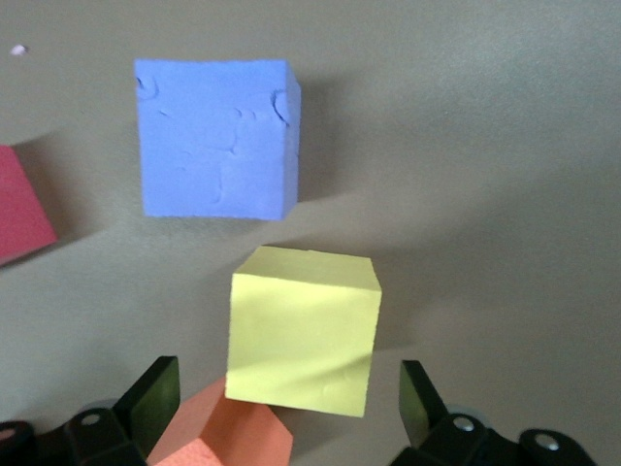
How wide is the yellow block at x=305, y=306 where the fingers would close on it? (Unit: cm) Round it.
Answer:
6
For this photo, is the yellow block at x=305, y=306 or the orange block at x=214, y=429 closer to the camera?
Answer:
yellow block
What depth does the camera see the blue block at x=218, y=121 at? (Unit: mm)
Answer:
148
